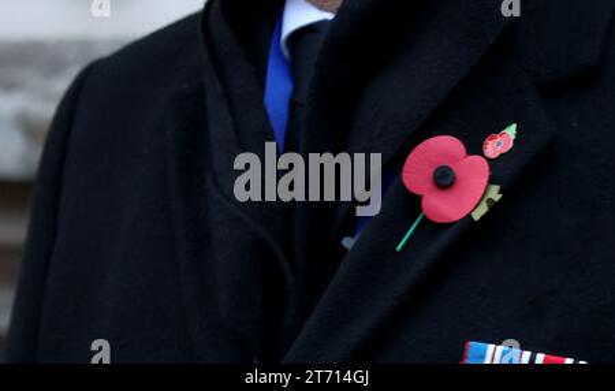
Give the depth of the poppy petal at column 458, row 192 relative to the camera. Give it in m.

1.117 m

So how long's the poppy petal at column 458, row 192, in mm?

54 mm

